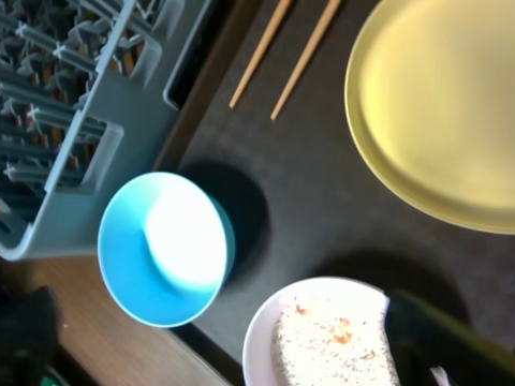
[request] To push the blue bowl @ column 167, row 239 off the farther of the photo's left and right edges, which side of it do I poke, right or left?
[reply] left
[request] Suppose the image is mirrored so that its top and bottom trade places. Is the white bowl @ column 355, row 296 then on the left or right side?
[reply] right
